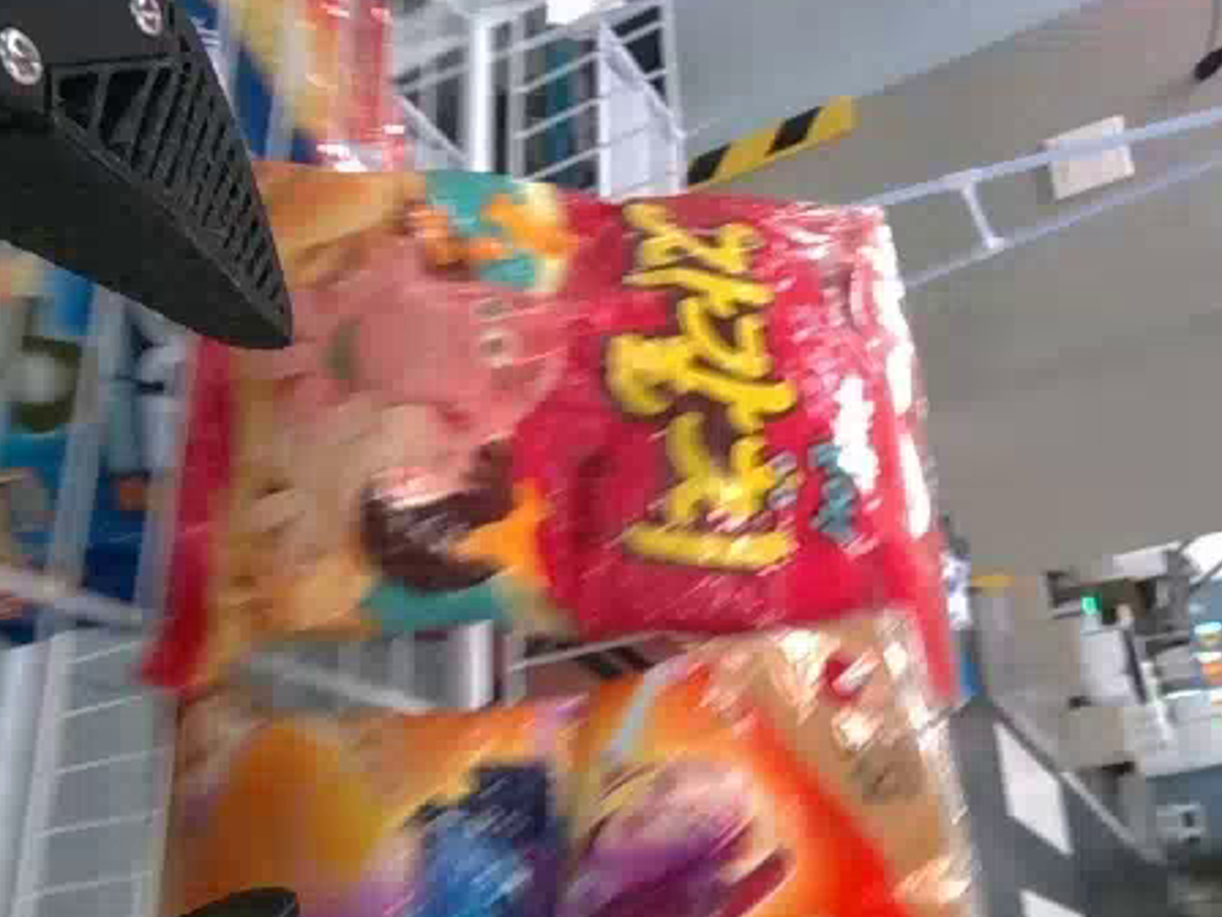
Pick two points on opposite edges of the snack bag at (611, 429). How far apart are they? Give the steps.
Actual span ~ 20.5 cm
Opposite edges: (192, 425), (917, 432)
Apparent span = sqrt((917 - 192)**2 + (432 - 425)**2) = 725 px
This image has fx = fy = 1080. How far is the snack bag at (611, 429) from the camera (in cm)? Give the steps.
Distance from the camera = focal length * actual span / apparent span = 1080 * 20.5 / 725 = 30.5 cm
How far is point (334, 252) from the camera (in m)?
0.287
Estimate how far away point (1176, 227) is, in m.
1.532
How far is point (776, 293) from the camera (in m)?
0.317
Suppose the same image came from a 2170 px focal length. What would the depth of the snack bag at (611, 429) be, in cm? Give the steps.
Distance from the camera = focal length * actual span / apparent span = 2170 * 20.5 / 725 = 61.4 cm
